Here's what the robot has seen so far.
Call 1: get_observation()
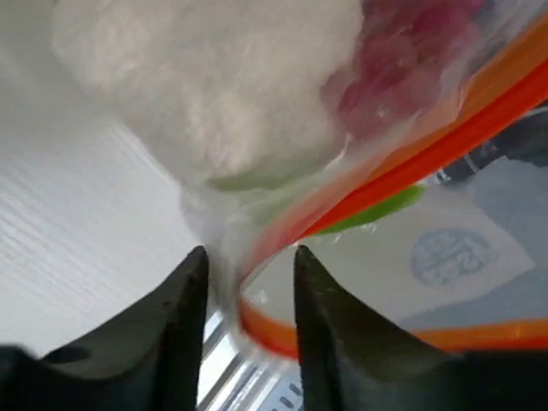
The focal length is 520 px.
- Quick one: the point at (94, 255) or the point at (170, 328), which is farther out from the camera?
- the point at (94, 255)
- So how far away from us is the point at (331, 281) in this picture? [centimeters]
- 11.6cm
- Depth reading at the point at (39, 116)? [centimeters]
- 24.1cm
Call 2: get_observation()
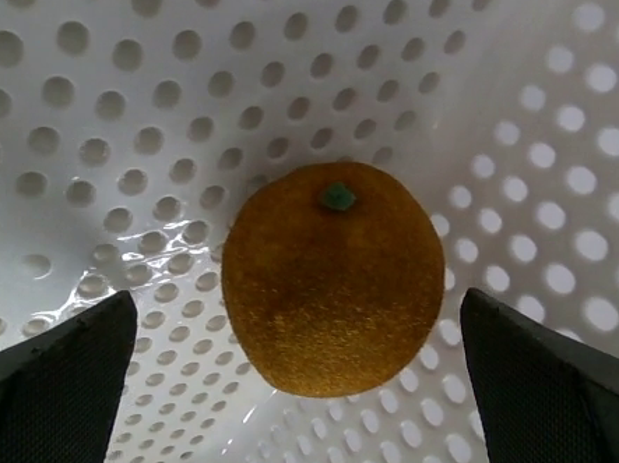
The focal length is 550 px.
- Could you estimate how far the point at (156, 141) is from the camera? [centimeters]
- 13.0cm
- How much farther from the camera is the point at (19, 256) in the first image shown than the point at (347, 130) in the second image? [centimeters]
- 10.1cm
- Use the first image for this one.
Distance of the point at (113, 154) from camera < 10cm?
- no
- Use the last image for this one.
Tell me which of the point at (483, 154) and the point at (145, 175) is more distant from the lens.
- the point at (483, 154)
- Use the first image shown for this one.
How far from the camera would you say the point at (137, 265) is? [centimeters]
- 29.4cm
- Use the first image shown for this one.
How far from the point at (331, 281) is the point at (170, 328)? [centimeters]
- 4.1cm
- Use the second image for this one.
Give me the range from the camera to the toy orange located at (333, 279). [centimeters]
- 12.6cm
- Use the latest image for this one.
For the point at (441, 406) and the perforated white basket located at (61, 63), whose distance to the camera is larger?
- the point at (441, 406)
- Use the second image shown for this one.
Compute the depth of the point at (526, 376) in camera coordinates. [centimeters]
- 10.8cm
